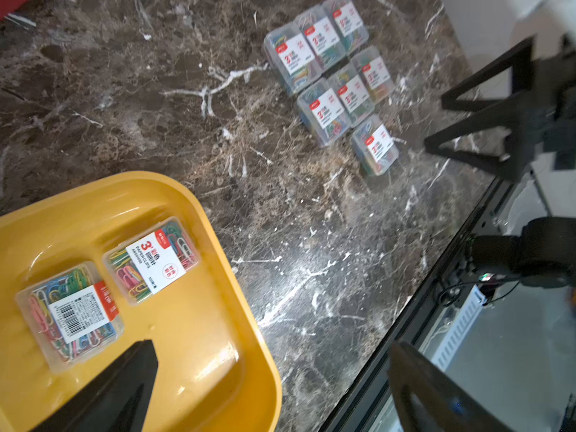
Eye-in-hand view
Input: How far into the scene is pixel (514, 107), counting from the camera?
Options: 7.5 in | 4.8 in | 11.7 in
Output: 7.5 in
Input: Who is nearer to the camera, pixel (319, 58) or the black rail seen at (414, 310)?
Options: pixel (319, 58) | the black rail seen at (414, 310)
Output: pixel (319, 58)
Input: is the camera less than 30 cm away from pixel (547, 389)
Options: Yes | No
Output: No
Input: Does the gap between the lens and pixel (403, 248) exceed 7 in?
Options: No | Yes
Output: Yes
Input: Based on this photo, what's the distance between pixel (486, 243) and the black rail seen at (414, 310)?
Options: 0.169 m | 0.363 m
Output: 0.169 m
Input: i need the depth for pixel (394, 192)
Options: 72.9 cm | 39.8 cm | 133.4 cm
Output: 39.8 cm
